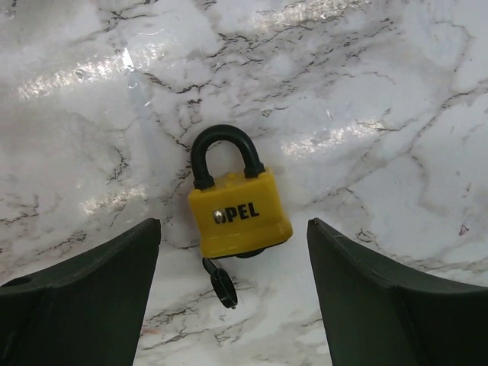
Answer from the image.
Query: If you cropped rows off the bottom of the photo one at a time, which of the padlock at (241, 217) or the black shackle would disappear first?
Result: the padlock
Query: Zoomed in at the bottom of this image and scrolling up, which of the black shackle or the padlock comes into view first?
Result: the padlock
